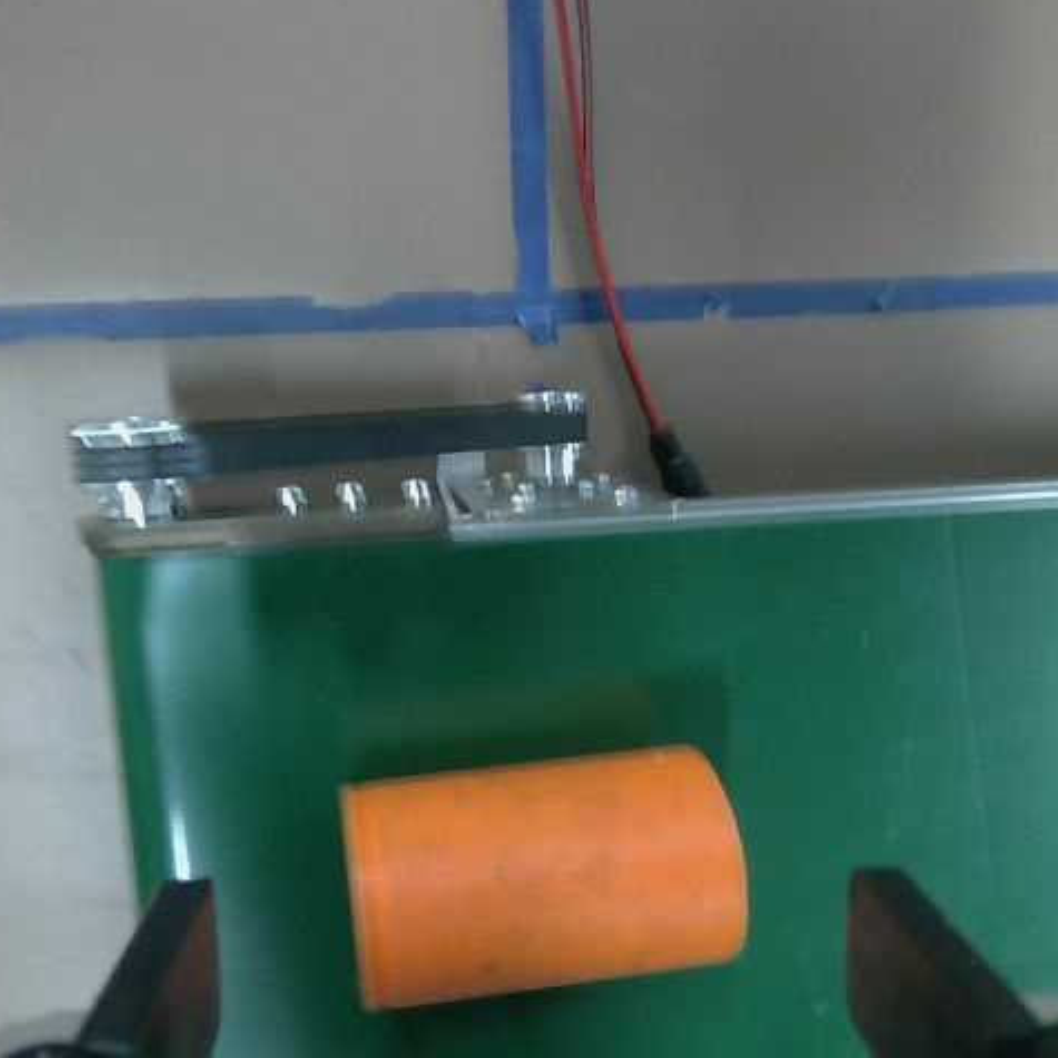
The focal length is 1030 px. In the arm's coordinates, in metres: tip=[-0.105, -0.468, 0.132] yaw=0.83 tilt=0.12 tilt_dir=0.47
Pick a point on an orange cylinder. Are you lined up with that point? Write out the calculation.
Orange cylinder: at (517, 878)
Going straight down, the gripper lands at: (459, 721)
Offset right in the image ≈ 0.009 m
Offset up in the image ≈ -0.024 m
Image right, in the arm's axes = (cos(yaw), sin(yaw)) = (cos(0.83), sin(0.83)) = (0.675, 0.738)
Image up, in the arm's axes = (-sin(yaw), cos(yaw)) = (-0.738, 0.675)
Move = offset right * image right + offset up * image up = 0.009 * (0.675, 0.738) + (-0.024) * (-0.738, 0.675) = (0.024, -0.010) m
Goal = tip + move = (-0.105, -0.468) + (0.024, -0.010) = (-0.081, -0.478) m
Distance to move = sqrt(0.024^2 + (-0.010)^2) = 0.026 m
Lined up (within 0.02 m)? 0.026 >= 0.02, so no
